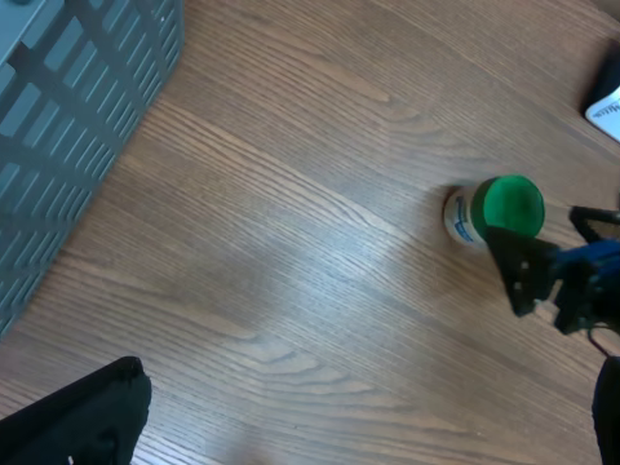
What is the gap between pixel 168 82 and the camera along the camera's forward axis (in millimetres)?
415

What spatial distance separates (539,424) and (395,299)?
22.8 centimetres

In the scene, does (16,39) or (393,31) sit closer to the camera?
(16,39)

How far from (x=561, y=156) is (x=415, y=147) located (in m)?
0.187

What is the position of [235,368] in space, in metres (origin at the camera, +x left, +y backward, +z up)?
(0.070, -0.410, -0.131)

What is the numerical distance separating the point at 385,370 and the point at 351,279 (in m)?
0.101

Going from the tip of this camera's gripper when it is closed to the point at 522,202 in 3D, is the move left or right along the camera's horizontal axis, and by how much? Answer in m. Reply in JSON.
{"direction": "right", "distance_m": 0.187}

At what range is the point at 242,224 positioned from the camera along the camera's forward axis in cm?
41.7

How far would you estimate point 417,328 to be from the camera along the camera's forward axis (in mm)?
437

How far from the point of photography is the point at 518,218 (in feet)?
1.206

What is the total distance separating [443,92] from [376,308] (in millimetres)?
249

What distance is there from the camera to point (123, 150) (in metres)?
0.406

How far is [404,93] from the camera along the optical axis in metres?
0.448

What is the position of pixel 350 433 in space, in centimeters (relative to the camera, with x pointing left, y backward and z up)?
(-4.2, -42.3, -20.4)

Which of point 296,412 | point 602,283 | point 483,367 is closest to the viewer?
point 602,283

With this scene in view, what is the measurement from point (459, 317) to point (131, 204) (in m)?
0.350

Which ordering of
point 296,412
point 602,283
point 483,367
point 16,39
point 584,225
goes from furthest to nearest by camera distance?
point 483,367, point 296,412, point 584,225, point 602,283, point 16,39

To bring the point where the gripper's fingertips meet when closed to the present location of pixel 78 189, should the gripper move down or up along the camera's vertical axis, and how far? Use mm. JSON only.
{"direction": "up", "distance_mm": 65}

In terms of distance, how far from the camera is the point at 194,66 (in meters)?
0.419

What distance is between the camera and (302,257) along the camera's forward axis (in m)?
0.424

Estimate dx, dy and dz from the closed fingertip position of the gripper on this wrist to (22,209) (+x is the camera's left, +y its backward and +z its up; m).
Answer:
(0.170, -0.158, 0.047)

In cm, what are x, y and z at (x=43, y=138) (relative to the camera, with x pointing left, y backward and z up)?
(13.7, -23.0, 4.8)

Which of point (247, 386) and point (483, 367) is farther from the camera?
point (483, 367)

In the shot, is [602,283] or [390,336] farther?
[390,336]

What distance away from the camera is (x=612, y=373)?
0.249ft

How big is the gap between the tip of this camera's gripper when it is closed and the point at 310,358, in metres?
0.338

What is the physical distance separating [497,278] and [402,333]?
0.128m
